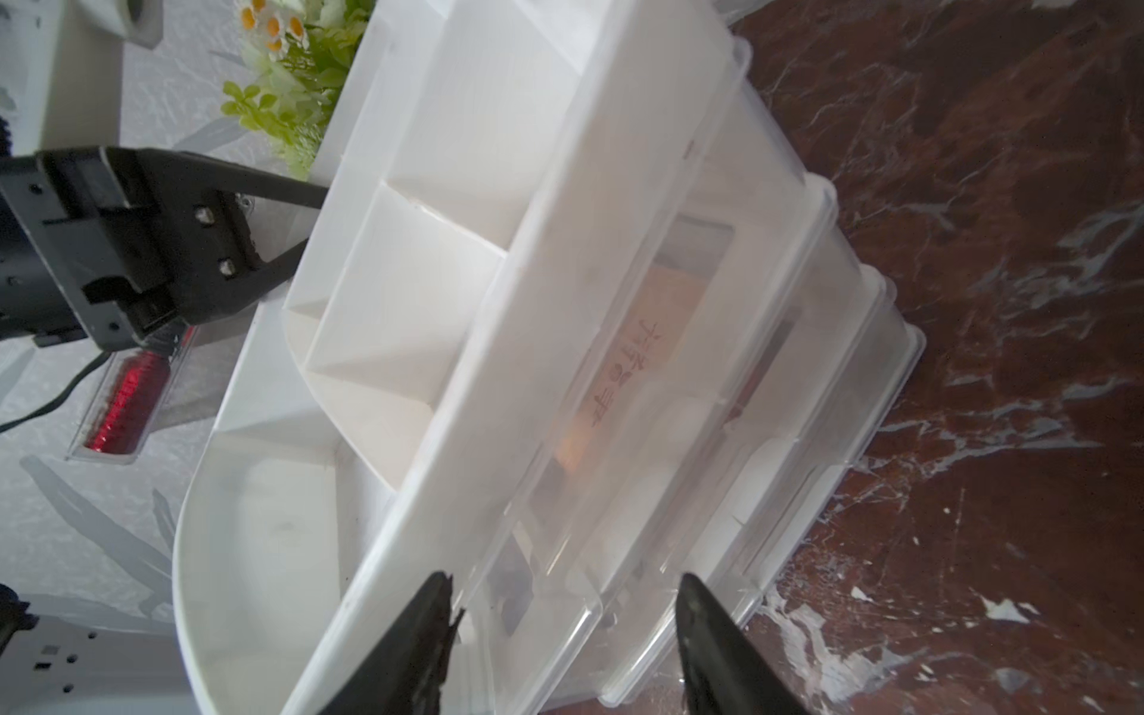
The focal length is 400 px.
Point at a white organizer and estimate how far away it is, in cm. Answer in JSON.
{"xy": [574, 368], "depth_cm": 9.8}
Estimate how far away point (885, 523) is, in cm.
20.3
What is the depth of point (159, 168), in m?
0.160
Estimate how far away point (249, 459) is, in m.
0.226
